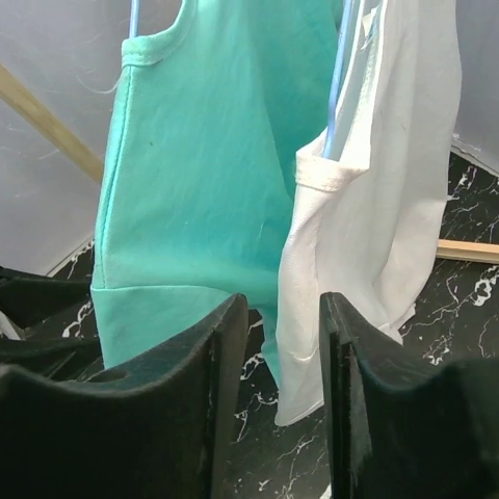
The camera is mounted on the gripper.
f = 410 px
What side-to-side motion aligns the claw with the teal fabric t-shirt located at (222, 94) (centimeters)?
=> left 4.9 centimeters
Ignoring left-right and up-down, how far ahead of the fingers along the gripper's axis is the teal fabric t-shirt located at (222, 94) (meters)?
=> 0.199 meters
